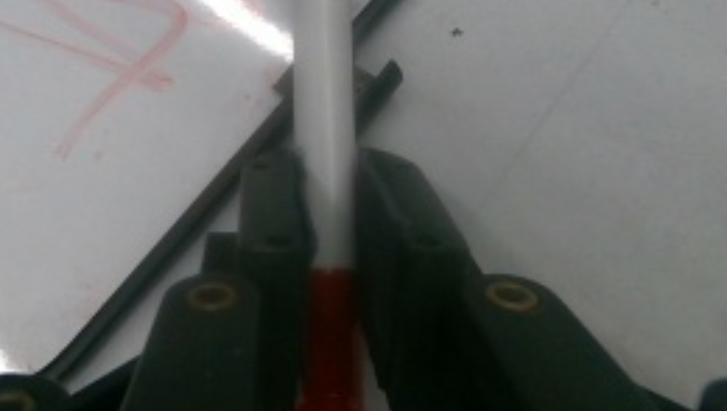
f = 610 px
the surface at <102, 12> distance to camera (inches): 4.6
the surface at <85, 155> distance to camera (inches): 4.3
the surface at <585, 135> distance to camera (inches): 4.7
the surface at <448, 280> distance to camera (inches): 2.9
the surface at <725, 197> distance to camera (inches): 4.7
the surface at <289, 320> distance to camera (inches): 2.9
